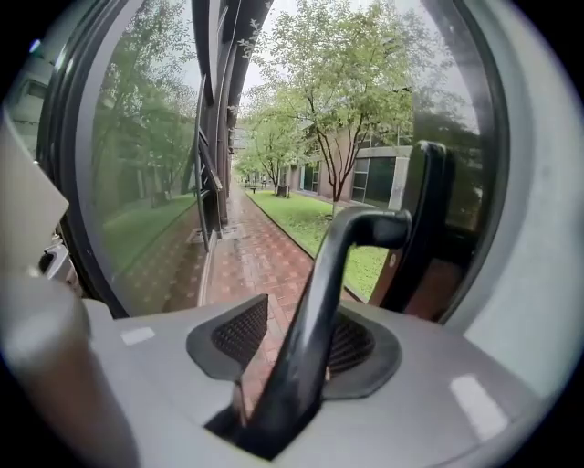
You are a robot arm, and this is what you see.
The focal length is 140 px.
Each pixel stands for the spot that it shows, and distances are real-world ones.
The Euclidean distance from the point at <365, 298> to the point at <369, 249> measures 1.157 meters.
The Euclidean distance from the point at <226, 313> to the point at <330, 214> measures 4.216 meters.
The Euclidean distance from the point at <241, 313> to the point at <243, 330> measures 0.017 meters.
Along the camera's viewing axis, the point at <243, 330> is 0.085 meters out.
